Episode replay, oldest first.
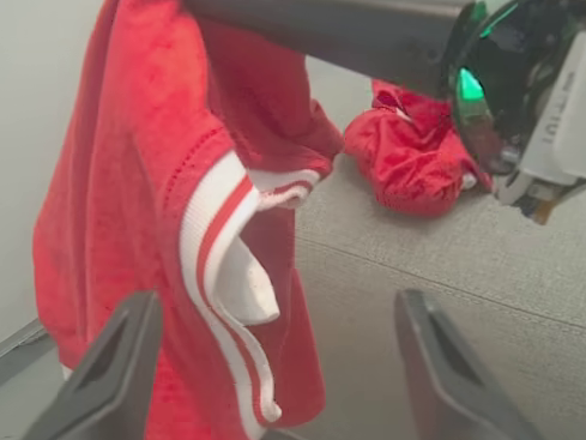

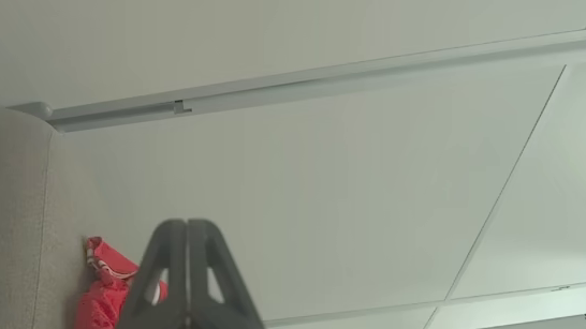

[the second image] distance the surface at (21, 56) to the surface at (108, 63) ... 6 inches
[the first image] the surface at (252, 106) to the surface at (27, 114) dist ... 25 inches
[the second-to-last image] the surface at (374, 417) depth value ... 19 inches
